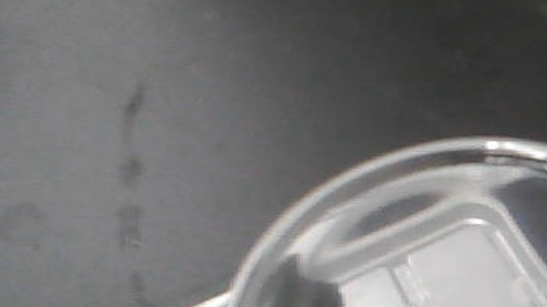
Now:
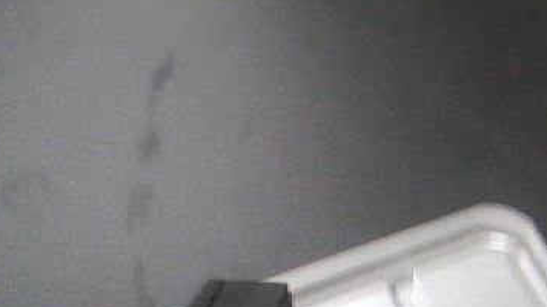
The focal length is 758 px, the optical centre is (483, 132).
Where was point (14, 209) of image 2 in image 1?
[12, 242]
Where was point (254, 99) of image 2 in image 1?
[224, 118]
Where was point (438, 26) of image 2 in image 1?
[388, 34]
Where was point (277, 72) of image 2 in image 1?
[242, 92]
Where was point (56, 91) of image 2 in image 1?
[35, 130]
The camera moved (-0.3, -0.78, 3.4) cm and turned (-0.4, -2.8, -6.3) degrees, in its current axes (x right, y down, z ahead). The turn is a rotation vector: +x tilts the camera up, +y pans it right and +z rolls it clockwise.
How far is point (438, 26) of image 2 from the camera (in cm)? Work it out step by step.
Match in image 1: (388, 34)
Lens distortion: small
With the camera's turn undone = (388, 34) rotated by (0.4, 2.8, 6.3) degrees = (437, 21)
Disparity in y = 21 - 26 = -5 px, too small to triangulate
Depth by eye ~ 42.0 cm
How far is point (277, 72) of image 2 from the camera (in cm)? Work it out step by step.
Match in image 1: (242, 92)
Lens distortion: small
With the camera's turn undone = (242, 92) rotated by (0.4, 2.8, 6.3) degrees = (288, 63)
Disparity in x = 288 - 277 = 11 px
Pixels from centre = 288 - 483 = -195 px
Depth = (focal length * move right - pixels from centre * move ahead) / disparity = (758 * (-0.3) - (-195) * 3.4) / 11 = (-227.4 - (-663)) / 11 = 435.6 / 11 = 39.6 cm
